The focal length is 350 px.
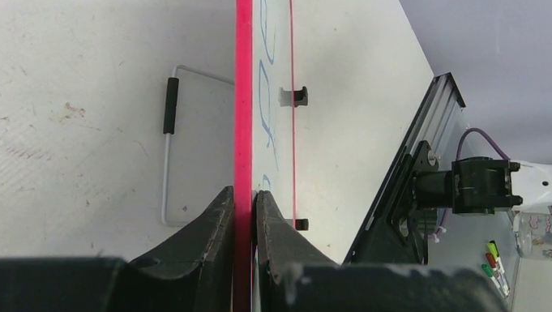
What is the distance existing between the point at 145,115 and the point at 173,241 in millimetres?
248

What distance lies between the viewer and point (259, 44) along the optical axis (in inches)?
5.86

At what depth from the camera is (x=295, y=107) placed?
0.433m

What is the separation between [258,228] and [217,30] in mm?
322

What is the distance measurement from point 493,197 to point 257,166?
47.3 centimetres

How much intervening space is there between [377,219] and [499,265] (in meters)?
0.508

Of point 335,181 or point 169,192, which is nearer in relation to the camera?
point 169,192

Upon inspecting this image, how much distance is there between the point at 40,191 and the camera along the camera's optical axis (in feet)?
0.825

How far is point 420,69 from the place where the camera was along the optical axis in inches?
27.38

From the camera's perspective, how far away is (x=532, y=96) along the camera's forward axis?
0.714m

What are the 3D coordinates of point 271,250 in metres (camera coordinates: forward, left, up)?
(0.082, 0.001, -0.022)

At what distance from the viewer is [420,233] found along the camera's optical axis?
61.1 centimetres

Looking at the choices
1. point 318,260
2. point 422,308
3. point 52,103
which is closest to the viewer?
point 422,308

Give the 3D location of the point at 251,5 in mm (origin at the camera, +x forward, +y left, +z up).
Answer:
(135, 10, 58)

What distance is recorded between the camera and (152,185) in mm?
310

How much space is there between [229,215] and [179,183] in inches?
9.12

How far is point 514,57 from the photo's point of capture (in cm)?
68.3

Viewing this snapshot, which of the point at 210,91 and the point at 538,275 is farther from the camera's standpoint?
the point at 538,275

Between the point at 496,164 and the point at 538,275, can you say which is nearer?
the point at 496,164

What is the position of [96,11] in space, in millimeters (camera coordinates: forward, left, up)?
(293, 155, 124)

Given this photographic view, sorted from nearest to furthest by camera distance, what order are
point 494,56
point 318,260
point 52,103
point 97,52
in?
point 318,260
point 52,103
point 97,52
point 494,56

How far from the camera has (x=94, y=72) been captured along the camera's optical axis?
287mm

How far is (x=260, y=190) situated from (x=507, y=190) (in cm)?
47.4
